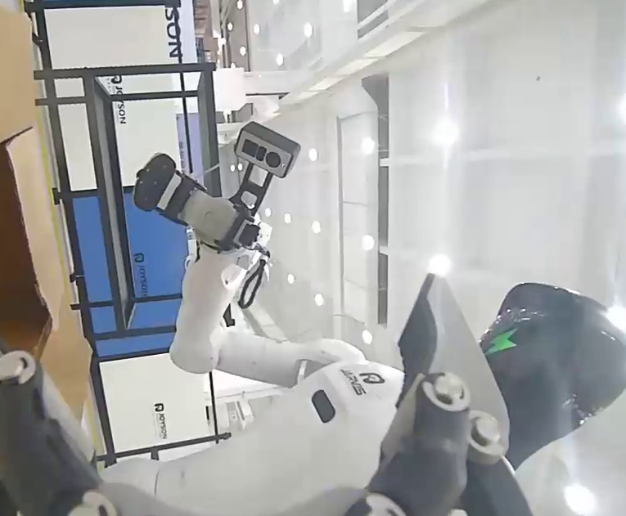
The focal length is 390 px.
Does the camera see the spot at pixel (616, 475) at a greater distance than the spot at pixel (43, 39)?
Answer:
yep
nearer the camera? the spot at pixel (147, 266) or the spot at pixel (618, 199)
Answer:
the spot at pixel (147, 266)
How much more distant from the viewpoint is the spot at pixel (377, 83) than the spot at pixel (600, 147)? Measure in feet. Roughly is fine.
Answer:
5 ft
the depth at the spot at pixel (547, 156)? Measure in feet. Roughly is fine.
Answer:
14 ft
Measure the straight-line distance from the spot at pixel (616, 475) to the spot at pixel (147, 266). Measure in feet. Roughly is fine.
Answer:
16 ft
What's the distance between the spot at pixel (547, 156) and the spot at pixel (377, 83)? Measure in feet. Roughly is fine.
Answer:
7 ft
